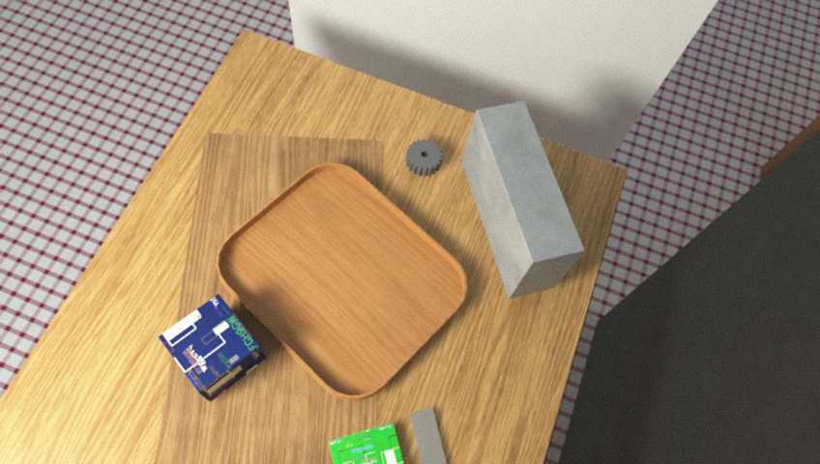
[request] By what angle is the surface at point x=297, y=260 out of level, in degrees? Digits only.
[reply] 0
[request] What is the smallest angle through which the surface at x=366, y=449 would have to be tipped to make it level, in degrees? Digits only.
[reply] 8
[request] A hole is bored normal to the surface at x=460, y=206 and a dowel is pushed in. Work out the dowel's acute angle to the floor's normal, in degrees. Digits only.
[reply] 0
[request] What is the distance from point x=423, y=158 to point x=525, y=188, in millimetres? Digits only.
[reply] 201
